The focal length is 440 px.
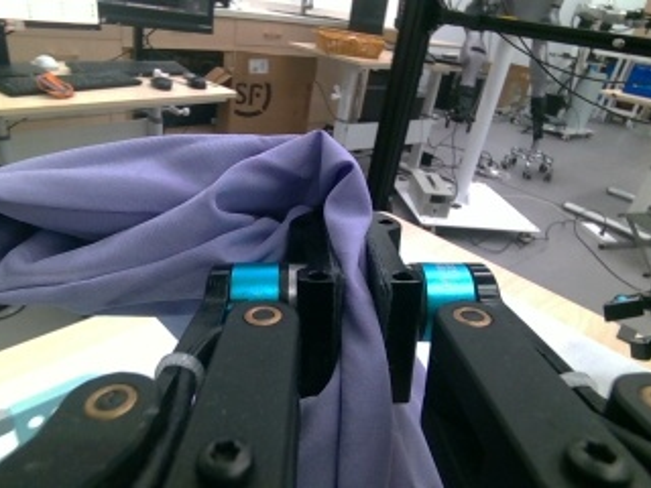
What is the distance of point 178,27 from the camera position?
1716mm

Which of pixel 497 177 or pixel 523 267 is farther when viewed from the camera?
pixel 497 177

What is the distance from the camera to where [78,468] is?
0.04m

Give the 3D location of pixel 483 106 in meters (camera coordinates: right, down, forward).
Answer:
(0.810, -0.710, 2.320)

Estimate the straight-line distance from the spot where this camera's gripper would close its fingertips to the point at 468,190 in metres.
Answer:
2.74

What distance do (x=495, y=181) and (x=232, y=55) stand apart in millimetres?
1970

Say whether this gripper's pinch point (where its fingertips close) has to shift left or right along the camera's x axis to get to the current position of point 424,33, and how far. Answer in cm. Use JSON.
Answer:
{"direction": "right", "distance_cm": 31.2}

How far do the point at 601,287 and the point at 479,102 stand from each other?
1.07 meters

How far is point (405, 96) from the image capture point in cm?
152.7

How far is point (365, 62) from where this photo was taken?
2.23 m

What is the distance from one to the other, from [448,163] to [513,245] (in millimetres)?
993

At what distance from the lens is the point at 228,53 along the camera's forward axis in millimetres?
2636

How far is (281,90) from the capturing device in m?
2.68

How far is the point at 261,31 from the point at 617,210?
8.539ft

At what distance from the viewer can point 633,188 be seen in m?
3.51

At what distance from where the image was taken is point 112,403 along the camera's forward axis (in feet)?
0.18

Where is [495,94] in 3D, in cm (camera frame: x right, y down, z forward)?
(86.2, -76.3, 229.2)

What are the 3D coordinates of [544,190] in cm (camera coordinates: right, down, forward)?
(152.1, -37.7, 315.9)

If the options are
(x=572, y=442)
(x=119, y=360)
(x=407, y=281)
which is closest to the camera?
(x=572, y=442)

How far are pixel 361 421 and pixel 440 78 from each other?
3.15 m

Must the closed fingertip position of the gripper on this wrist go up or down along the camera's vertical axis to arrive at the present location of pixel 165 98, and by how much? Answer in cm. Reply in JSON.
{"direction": "up", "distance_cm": 48.9}

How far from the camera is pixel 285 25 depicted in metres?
2.82

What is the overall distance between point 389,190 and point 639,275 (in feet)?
4.86

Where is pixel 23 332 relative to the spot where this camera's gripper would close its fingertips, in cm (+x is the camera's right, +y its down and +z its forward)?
(-90.8, 25.8, 115.2)

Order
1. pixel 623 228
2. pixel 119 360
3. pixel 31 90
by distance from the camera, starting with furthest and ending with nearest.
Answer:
pixel 623 228 → pixel 31 90 → pixel 119 360

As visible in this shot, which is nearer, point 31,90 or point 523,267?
point 31,90

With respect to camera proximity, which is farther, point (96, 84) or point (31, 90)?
point (96, 84)
